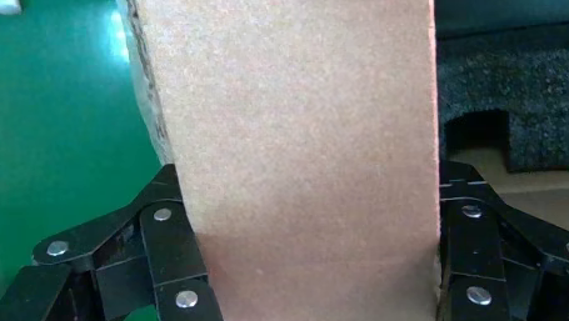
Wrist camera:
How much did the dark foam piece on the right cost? The photo doesn't show what the foam cost, so I can't tell.
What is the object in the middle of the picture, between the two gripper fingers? A piece of brown cardboard, likely a box
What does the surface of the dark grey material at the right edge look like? It has a rough, speckled, foam-like texture.
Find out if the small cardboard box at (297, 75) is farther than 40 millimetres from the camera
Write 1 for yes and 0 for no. 1
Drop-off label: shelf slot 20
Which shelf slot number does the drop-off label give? Slot 20
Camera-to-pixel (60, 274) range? About 104 millimetres.
